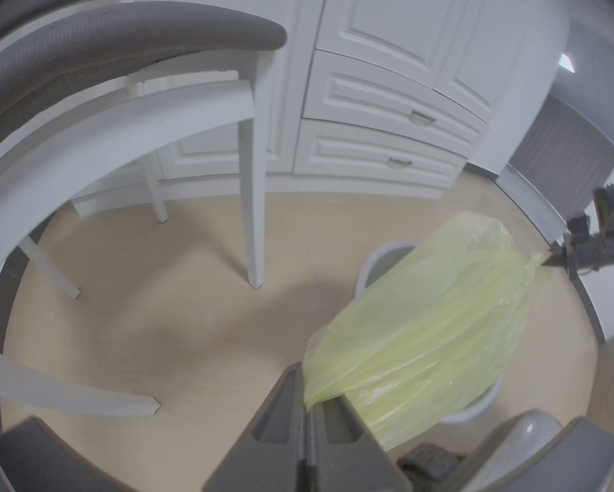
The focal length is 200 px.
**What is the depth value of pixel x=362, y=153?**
I'd estimate 635 millimeters.

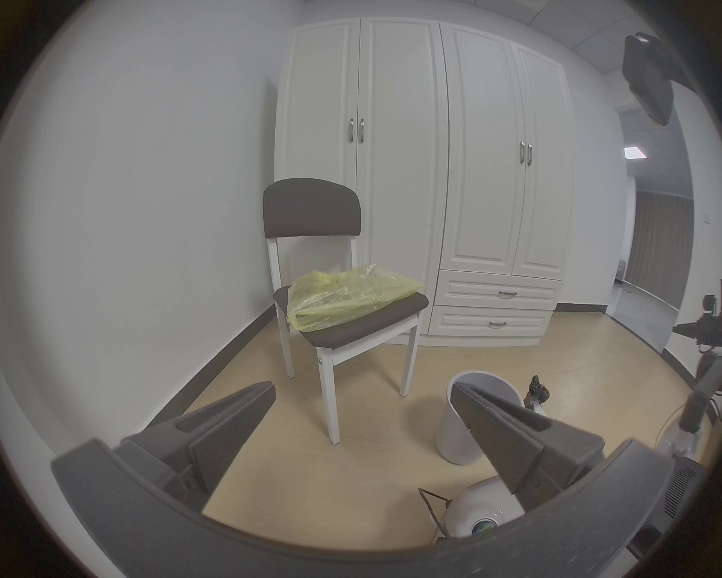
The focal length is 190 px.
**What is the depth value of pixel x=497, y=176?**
I'd estimate 689 millimeters.

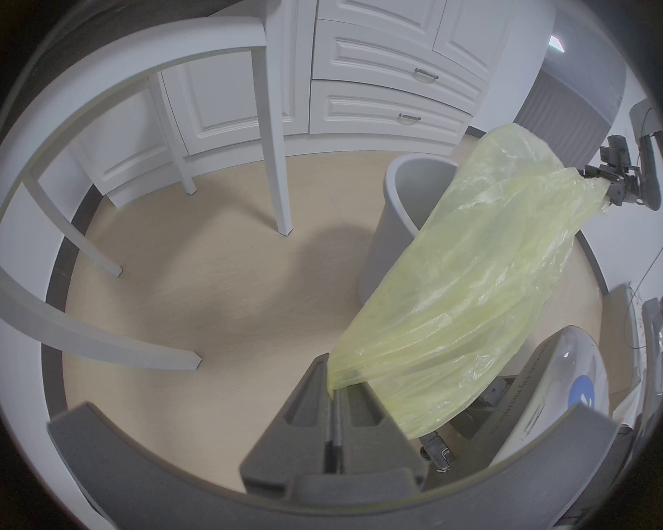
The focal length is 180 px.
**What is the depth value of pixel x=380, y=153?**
I'd estimate 664 millimeters.

